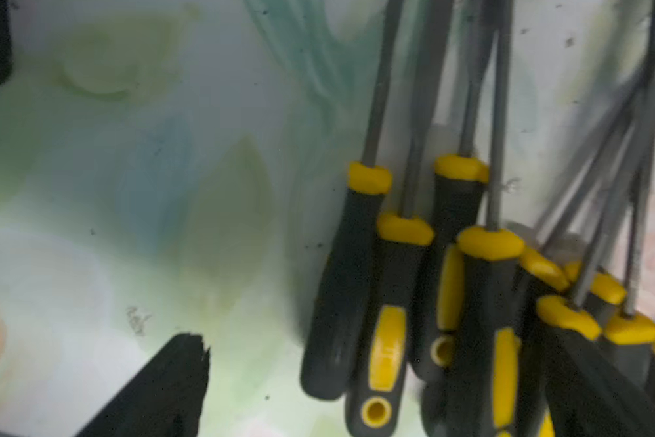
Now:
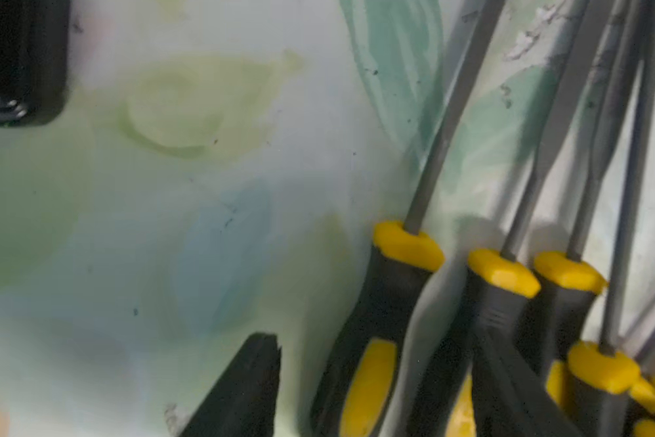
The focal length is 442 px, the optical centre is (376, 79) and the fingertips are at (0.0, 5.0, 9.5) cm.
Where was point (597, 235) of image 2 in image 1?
[481, 132]
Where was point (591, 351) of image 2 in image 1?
[477, 230]
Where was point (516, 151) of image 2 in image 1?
[402, 67]
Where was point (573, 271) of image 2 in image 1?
[459, 165]
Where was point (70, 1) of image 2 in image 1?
out of view
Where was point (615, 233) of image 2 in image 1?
[491, 127]
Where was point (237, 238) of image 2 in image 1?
[166, 165]
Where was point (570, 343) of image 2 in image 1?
[462, 228]
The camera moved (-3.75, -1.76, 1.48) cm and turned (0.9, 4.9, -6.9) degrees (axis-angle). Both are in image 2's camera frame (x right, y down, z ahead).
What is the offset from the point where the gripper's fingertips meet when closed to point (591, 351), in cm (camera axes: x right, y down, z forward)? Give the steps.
In image 1: (477, 230)
Lens distortion: small
Corrected for the turn = (477, 230) rotated by (-0.9, -4.9, 6.9) degrees = (419, 244)
Parallax in x = 419 - 591 = -172 px
Pixels from centre = 419 - 376 = 43 px
Depth = (focal length * move right - pixels from centre * move ahead) / parallax = (442 * (-3.75) - 43 * 1.48) / (-172) = (-1657.5 - 63.64) / (-172) = -1721.14 / (-172) = 10.0 cm
Right of the camera: about 4.9 cm
Down from the camera: about 5.8 cm
From the fingertips = (right, down, depth) - fingertips = (4.9, 5.8, 10.0) - (0.0, 5.0, 9.5) = (4.9, 0.8, 0.5) cm
Would closing now pinch that exact spot? maybe
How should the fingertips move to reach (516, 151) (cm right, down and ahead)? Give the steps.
In image 1: (402, 67)
Lens distortion: small
Corrected for the turn = (402, 67) rotated by (-0.9, -4.9, 6.9) degrees = (365, 75)
Parallax in x = 365 - 516 = -151 px
Pixels from centre = 365 - 376 = -11 px
Depth = (focal length * move right - pixels from centre * move ahead) / parallax = (442 * (-3.75) - (-11) * 1.48) / (-151) = (-1657.5 - (-16.28)) / (-151) = -1641.22 / (-151) = 10.9 cm
Right of the camera = (x - centre x) * depth / focal length = (516 - 376) * 10.9 / 442 = 3.5 cm
Down from the camera = (y - centre y) * depth / focal length = (151 - 79) * 10.9 / 442 = 1.8 cm
From the fingertips = (right, down, depth) - fingertips = (3.5, 1.8, 10.9) - (0.0, 5.0, 9.5) = (3.5, -3.2, 1.4) cm
Would closing now pinch that exact spot? no
